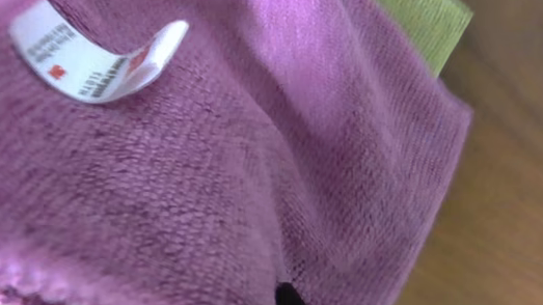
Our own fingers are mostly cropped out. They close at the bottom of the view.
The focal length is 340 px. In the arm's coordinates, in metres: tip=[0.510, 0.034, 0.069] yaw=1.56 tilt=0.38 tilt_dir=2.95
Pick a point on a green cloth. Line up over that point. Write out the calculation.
Green cloth: pixel (431, 14)
Going straight down, the gripper lands at: (233, 233)
Error right in the image ≈ 0.081 m
Error up in the image ≈ 0.099 m
Image right, in the arm's axes = (cos(yaw), sin(yaw)) = (cos(1.56), sin(1.56)) = (0.011, 1.000)
Image up, in the arm's axes = (-sin(yaw), cos(yaw)) = (-1.000, 0.011)
Move = error right × image right + error up × image up = 0.081 × (0.011, 1.000) + 0.099 × (-1.000, 0.011) = (-0.098, 0.082) m
Target = tip + move = (0.510, 0.034) + (-0.098, 0.082) = (0.412, 0.116) m
Distance to move = √((-0.098)² + 0.082²) = 0.128 m
Lined up already (within 0.02 m)? 0.128 ≥ 0.02, so no
